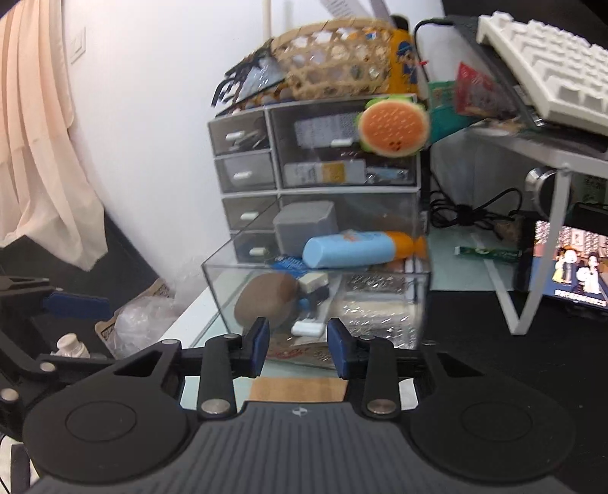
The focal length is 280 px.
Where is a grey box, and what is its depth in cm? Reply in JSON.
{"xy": [306, 226], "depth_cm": 25.5}
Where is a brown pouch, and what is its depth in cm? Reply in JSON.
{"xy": [266, 296], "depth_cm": 19.7}
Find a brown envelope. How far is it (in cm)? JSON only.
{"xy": [300, 388], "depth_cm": 18.3}
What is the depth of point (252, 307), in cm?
19.4
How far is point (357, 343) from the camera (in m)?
0.10
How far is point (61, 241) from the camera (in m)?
0.49
